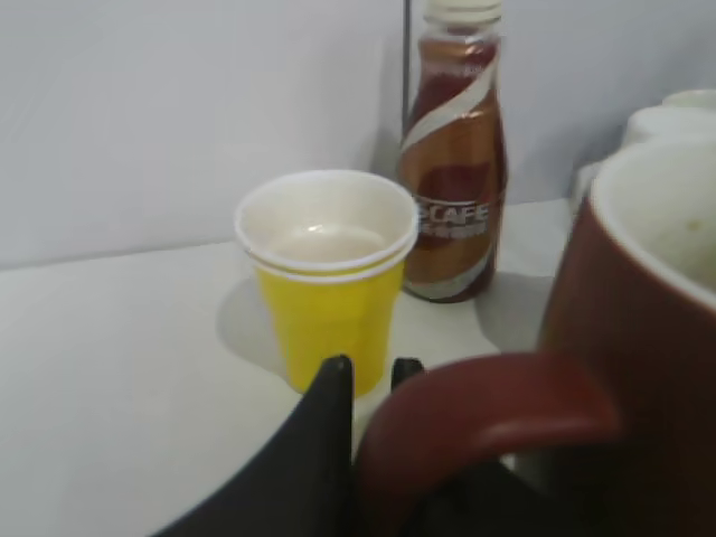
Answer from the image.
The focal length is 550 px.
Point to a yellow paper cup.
(327, 281)
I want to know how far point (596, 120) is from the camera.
37.1 cm
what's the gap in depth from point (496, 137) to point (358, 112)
6.7 cm
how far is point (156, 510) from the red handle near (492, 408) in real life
18.2 cm
